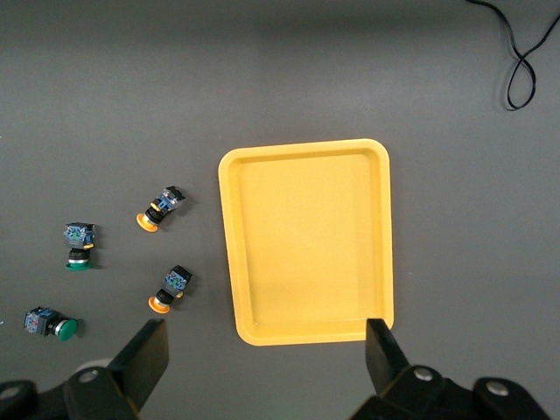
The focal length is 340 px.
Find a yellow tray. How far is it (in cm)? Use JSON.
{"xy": [306, 207], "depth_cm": 56.4}
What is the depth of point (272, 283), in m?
0.590
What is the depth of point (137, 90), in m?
0.547
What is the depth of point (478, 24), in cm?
50.8
